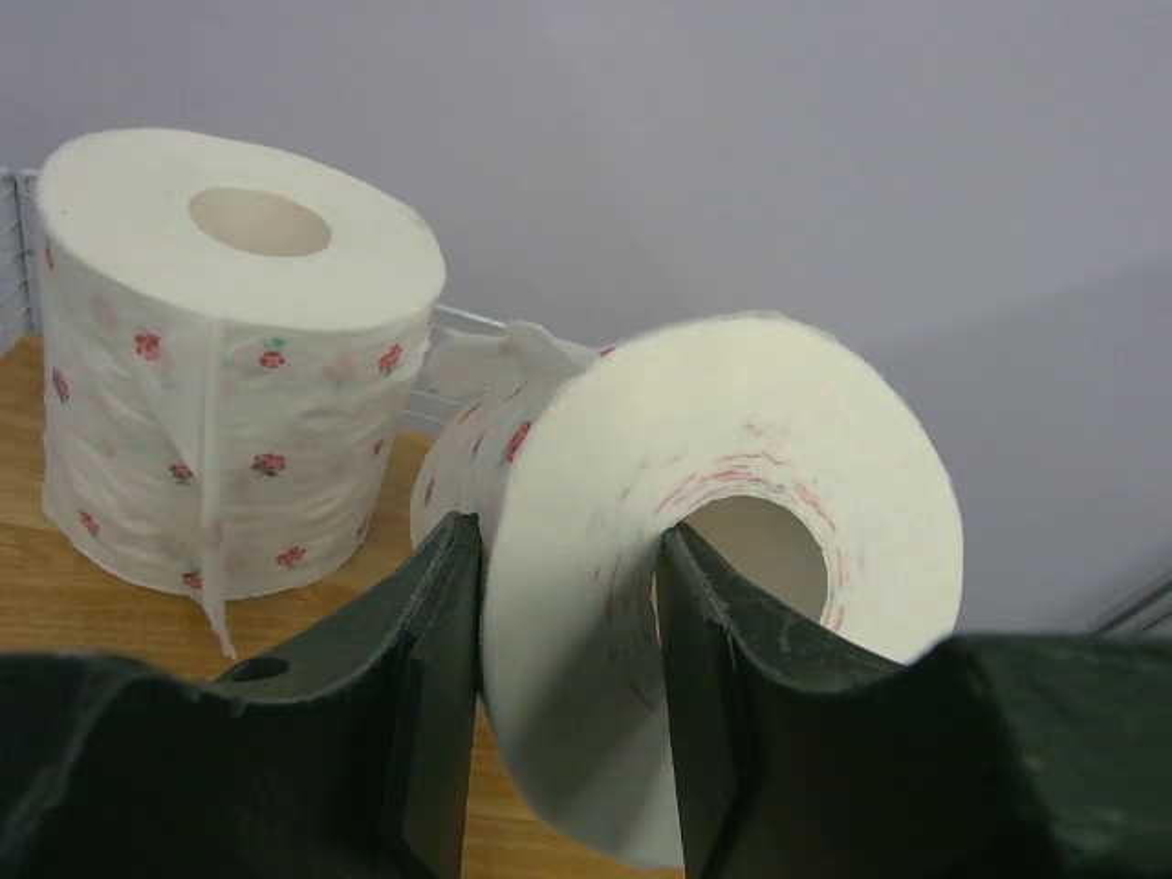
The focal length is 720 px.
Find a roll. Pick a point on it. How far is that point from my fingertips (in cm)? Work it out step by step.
Where the fingertips would meet: pixel (571, 531), depth: about 14.9 cm
Roll: pixel (738, 425), depth: about 13.2 cm
Forward = object depth - fingertip depth = 13.2 - 14.9 = -1.7 cm
Right of the fingertips: about 3.1 cm
Down from the fingertips: about -2.1 cm
Straight-line distance = sqrt(forward^2 + right^2 + down^2) = sqrt((-1.7)^2 + 3.1^2 + (-2.1)^2) = 4.1 cm
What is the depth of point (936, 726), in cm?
3.7
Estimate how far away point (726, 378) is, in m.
0.13
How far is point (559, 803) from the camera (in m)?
0.13
